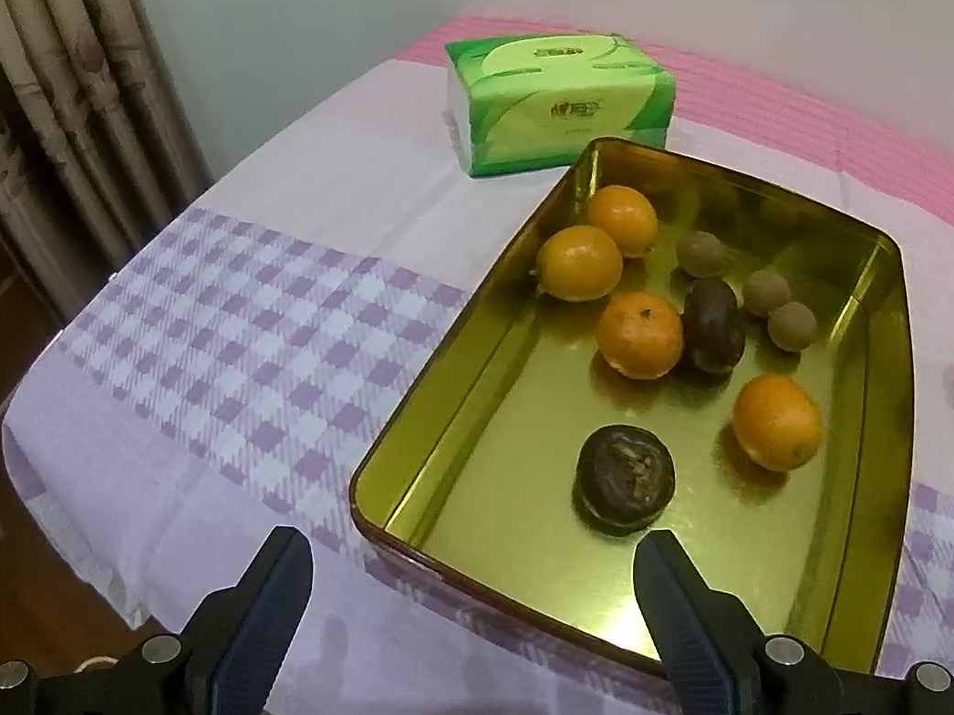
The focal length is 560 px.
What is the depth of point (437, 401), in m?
0.210
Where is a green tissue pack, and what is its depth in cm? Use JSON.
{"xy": [525, 101], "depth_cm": 29.7}
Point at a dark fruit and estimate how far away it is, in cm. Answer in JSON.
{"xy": [622, 476], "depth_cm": 19.4}
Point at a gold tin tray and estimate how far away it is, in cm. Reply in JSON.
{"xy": [465, 480], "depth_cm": 22.2}
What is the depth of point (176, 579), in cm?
20.2
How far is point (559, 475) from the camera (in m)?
0.220
